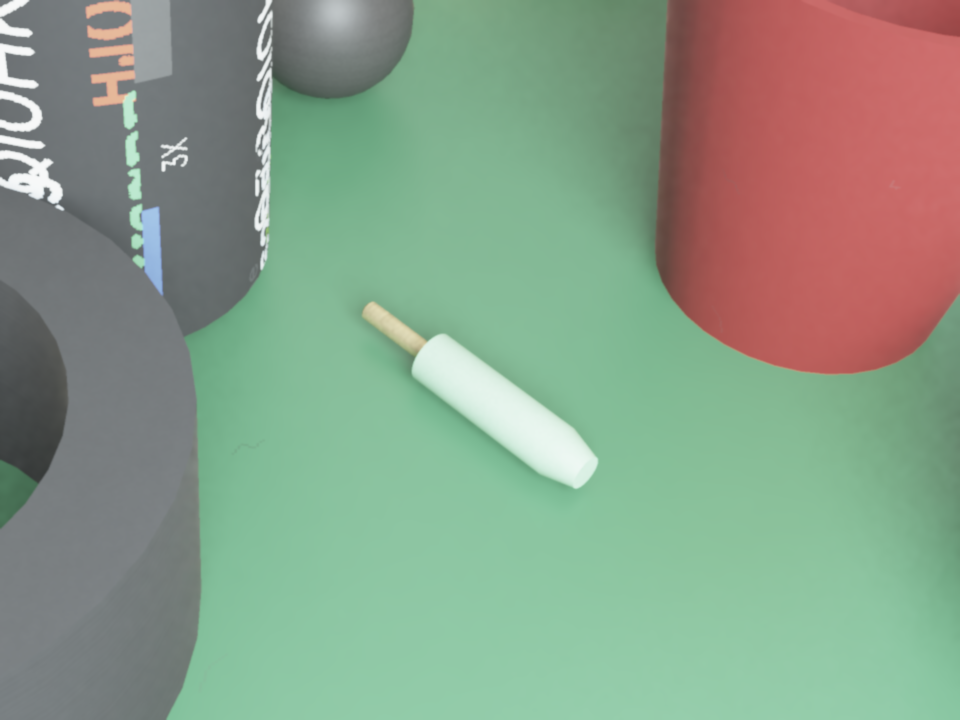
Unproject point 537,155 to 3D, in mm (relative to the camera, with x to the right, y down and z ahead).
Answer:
(13, -48, 362)

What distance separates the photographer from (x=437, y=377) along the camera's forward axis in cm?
29.7

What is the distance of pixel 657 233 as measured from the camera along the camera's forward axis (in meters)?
0.334

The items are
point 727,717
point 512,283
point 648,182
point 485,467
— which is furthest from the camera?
point 648,182

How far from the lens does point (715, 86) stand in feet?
0.921

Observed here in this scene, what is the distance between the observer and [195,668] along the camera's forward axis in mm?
254

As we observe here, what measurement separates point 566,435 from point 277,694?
7.2cm

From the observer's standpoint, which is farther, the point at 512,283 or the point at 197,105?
the point at 512,283

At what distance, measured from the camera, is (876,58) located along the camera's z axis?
0.254m

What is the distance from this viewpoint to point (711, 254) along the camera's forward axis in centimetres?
30.9

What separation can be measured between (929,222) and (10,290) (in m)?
0.162

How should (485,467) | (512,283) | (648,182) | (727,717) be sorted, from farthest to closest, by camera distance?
(648,182), (512,283), (485,467), (727,717)

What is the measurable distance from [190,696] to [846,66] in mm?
150

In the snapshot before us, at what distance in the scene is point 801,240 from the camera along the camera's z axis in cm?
29.1

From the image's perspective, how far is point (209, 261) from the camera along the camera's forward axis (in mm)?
291

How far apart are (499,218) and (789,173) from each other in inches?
3.25

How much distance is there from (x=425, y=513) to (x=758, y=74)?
0.098 meters

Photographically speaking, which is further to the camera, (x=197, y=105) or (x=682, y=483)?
(x=682, y=483)

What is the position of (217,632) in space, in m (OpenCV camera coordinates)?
(-0.044, 0.046, 0.260)

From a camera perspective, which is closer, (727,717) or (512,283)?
(727,717)

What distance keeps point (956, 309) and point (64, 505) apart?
208 millimetres

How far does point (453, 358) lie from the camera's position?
29.7 cm

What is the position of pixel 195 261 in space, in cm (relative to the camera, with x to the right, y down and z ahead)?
(-5.3, -1.8, 28.8)
